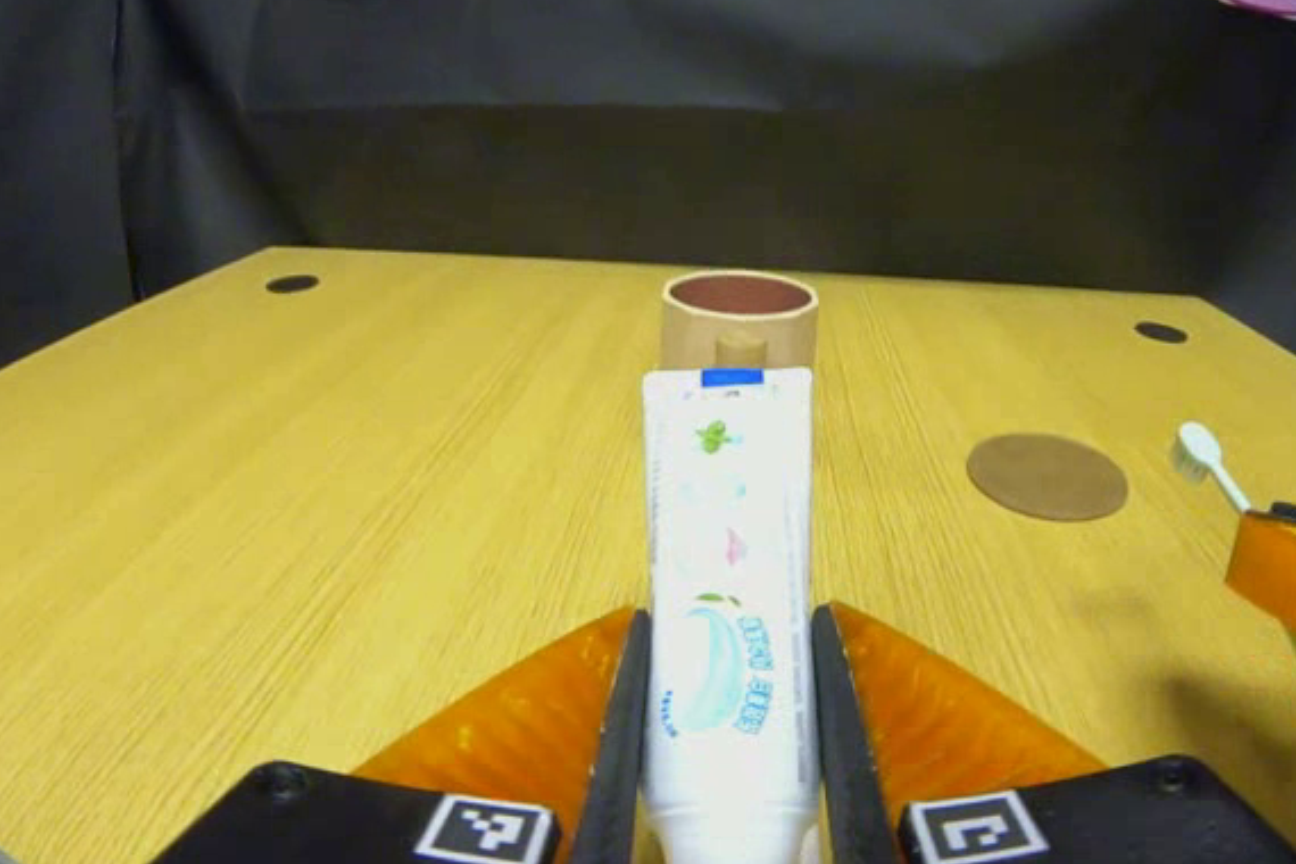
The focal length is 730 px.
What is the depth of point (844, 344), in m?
0.533
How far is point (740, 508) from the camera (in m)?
0.134
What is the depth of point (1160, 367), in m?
0.517
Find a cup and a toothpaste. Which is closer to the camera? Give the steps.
Cup: at (742, 321), depth ≈ 30.9 cm
Toothpaste: at (730, 628), depth ≈ 12.1 cm
Depths: 12.1 < 30.9
Closer to the camera: toothpaste
